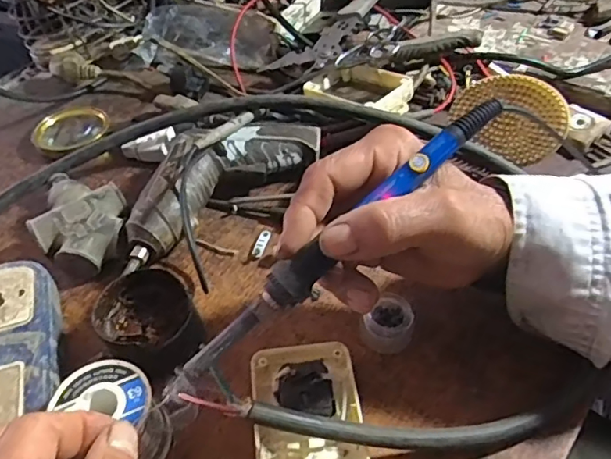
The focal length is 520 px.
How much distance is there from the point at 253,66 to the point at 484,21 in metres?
0.251

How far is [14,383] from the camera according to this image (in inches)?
11.70

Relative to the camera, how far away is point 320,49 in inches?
20.06

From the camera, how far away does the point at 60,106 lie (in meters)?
0.526

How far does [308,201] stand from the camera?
255 millimetres

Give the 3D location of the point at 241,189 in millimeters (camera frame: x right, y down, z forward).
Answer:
(-51, -32, 423)

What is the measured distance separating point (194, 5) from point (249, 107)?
0.209 metres

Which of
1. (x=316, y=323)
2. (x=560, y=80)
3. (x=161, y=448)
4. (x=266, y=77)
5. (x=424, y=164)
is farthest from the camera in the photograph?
(x=266, y=77)

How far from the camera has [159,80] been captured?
0.547m

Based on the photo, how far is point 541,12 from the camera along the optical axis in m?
0.555

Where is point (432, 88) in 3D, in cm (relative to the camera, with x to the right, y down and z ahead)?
(12.5, -13.9, 51.4)

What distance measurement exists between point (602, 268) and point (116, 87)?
0.474m

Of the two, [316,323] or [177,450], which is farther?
[316,323]

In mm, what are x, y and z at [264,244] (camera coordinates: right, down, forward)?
(-31, 11, 391)

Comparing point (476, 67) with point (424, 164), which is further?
point (476, 67)

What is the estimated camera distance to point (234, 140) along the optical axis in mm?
420

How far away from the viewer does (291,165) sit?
1.408 feet

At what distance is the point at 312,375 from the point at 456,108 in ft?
0.912

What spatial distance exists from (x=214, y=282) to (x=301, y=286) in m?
0.146

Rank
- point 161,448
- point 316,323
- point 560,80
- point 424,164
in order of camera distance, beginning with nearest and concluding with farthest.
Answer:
point 424,164
point 161,448
point 316,323
point 560,80

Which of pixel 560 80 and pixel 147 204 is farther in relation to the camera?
pixel 560 80

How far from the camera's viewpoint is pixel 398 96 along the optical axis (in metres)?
0.450

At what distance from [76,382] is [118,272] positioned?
0.389 feet
